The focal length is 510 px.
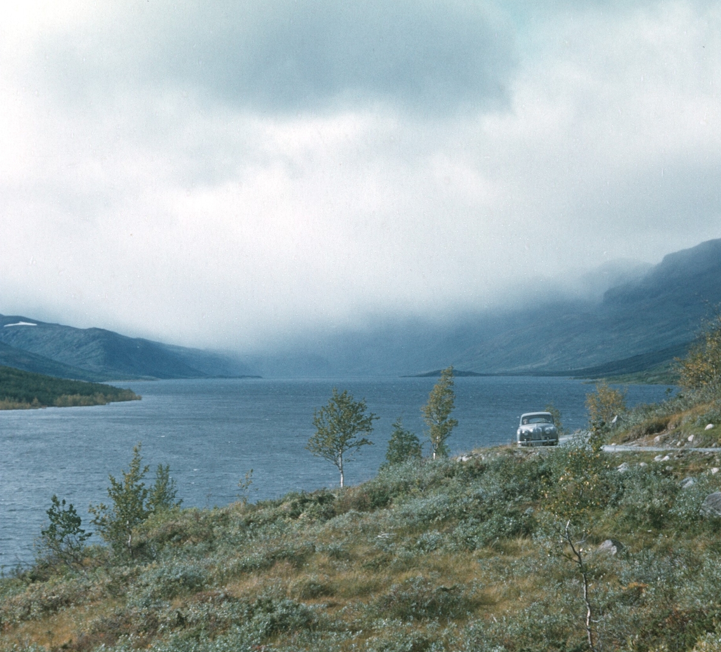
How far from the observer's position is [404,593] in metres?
13.6

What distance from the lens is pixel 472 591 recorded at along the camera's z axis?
13846mm

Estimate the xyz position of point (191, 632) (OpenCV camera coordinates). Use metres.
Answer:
(-4.19, 7.63, 12.46)

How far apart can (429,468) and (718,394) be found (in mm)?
17469

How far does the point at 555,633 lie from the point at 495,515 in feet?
29.1

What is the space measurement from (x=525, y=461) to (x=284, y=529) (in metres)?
12.5

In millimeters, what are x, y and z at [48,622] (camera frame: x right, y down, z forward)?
(-10300, 9818, 16553)

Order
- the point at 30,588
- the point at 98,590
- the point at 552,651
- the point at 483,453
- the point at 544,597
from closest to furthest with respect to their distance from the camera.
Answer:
the point at 552,651 < the point at 544,597 < the point at 98,590 < the point at 30,588 < the point at 483,453

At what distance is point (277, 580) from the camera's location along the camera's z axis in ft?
51.9

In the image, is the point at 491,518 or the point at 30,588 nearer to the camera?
the point at 491,518

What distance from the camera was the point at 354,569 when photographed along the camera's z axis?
16814 mm

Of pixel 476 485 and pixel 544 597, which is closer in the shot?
pixel 544 597

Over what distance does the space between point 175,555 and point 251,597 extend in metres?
11.3

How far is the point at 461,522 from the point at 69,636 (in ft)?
44.3

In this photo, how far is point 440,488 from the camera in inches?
998

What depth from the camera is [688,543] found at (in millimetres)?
14480

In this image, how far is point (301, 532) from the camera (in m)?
23.0

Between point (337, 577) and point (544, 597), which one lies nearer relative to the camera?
point (544, 597)

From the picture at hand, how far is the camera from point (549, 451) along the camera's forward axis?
2653cm

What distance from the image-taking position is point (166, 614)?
1363 centimetres

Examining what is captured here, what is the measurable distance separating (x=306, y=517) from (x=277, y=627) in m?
14.3

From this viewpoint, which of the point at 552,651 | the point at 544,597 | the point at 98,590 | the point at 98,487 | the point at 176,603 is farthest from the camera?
the point at 98,487

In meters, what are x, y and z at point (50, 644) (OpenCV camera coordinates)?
(-8.49, 8.73, 13.72)
